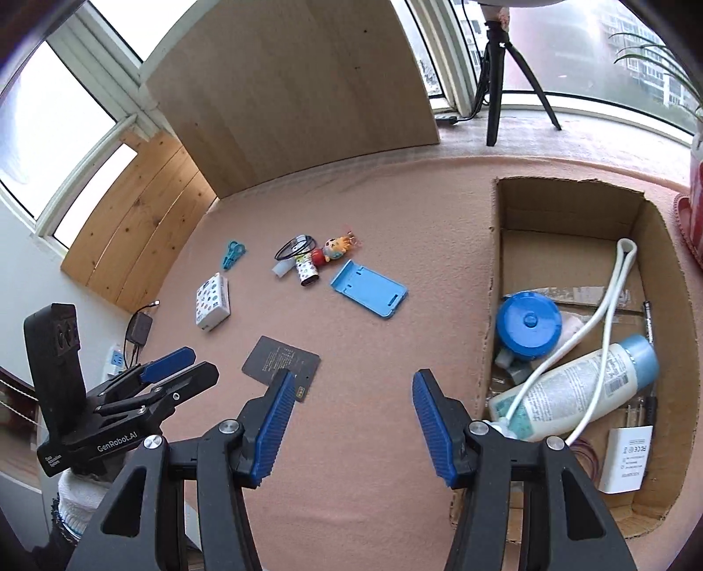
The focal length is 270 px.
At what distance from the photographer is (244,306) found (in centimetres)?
35.0

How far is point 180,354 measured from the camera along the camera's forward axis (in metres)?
0.222

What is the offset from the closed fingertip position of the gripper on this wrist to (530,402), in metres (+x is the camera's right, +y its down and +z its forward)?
(0.113, 0.026, 0.009)

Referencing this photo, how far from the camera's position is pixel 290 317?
0.997 ft

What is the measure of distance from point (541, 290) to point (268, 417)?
223 millimetres

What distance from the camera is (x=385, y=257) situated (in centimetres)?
28.6

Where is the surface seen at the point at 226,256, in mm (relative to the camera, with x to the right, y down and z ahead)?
(-210, -81, 413)

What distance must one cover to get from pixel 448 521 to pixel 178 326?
0.486 metres

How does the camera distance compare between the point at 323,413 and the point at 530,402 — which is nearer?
the point at 530,402

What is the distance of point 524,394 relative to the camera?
144 millimetres

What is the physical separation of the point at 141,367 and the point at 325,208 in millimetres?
313

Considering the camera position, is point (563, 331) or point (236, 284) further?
point (236, 284)

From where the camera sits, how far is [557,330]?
14.5 centimetres

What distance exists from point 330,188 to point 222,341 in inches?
10.94

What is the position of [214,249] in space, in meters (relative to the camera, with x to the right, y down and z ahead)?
(-0.271, -0.109, 0.477)

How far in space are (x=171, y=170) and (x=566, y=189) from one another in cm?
80.1

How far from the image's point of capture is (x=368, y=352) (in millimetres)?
243

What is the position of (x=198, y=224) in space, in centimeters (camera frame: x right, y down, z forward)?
(-40.0, -20.8, 60.0)

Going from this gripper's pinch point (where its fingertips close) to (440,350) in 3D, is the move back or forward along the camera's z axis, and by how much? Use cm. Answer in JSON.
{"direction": "forward", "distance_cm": 8.6}

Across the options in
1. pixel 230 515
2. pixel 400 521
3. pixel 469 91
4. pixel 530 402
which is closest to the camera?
pixel 230 515

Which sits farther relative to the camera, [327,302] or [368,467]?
[327,302]

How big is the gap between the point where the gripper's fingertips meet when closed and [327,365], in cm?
12.9

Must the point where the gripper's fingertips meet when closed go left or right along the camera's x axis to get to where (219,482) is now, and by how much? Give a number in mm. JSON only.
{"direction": "left", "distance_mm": 34}

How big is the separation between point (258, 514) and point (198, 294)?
0.319 metres

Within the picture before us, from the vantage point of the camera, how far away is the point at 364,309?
0.266 m

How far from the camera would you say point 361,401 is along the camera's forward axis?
223 mm

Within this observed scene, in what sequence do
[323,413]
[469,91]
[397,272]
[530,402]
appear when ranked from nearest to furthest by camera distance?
[530,402] → [323,413] → [397,272] → [469,91]
